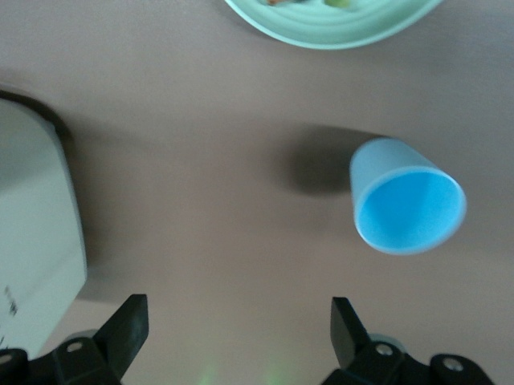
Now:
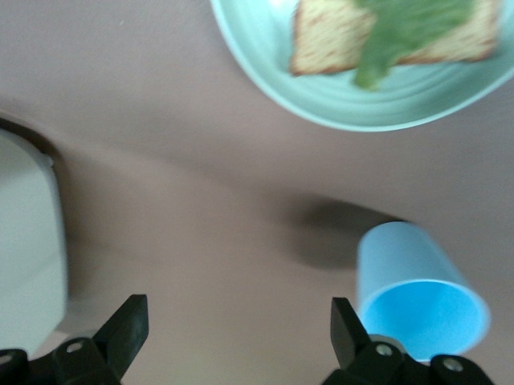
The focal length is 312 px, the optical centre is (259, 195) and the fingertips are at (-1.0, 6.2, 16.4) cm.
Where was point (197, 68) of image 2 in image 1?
[181, 11]
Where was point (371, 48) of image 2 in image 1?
out of view
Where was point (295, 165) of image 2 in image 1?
[283, 97]
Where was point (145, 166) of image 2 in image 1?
[144, 120]
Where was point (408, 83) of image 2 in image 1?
[374, 1]
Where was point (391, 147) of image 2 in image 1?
[367, 65]
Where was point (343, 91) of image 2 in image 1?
[318, 16]
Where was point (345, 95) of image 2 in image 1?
[320, 19]
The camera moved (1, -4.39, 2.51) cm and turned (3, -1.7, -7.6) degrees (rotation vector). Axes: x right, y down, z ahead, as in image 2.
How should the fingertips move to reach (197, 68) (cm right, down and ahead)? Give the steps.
Same point in image 1: (181, 11)
Lens distortion: small
With the camera's turn undone = (181, 11) rotated by (-3, 1.7, 7.6) degrees = (216, 26)
Disparity in y = 26 − 68 = -42 px
Pixels from centre = 26 − 195 = -169 px
Depth = (focal length × move down − pixels from centre × move ahead) ÷ disparity = (312 × (-4.39) − (-169) × 2.51) ÷ (-42) = (-1369.68 − (-424.19)) ÷ (-42) = -945.49 ÷ (-42) = 22.5 cm
Right of the camera = (x − centre x) × depth ÷ focal length = (197 − 259) × 22.5 ÷ 312 = -4.5 cm
Down from the camera = (y − centre y) × depth ÷ focal length = (68 − 195) × 22.5 ÷ 312 = -9.2 cm
Offset = (right, down, depth) − fingertips = (-4.5, -9.2, 22.5) − (-1.0, 6.2, 16.4) = (-3.5, -15.4, 6.1) cm
Would the fingertips close on that exact spot? no
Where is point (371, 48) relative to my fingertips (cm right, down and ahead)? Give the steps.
Same point in image 1: out of view, so can't triangulate
Depth by eye ≈ 17.1 cm
Right of the camera ≈ 6.2 cm
Down from the camera ≈ -8.2 cm
Offset = (right, down, depth) − fingertips = (6.2, -8.2, 17.1) − (-1.0, 6.2, 16.4) = (7.2, -14.4, 0.7) cm
Would the fingertips close on that exact spot? no
